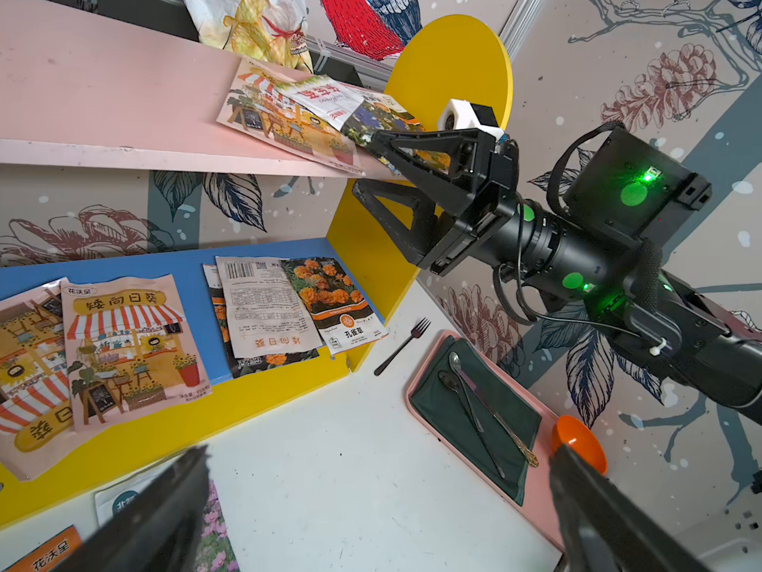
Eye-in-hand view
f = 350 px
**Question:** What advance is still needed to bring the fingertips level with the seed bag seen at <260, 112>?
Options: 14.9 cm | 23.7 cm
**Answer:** 23.7 cm

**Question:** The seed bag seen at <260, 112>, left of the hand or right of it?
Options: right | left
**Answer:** left

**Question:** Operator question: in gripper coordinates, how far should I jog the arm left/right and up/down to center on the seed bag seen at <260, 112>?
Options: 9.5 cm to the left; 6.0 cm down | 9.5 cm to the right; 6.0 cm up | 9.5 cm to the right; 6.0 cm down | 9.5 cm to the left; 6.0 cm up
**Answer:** 9.5 cm to the left; 6.0 cm up

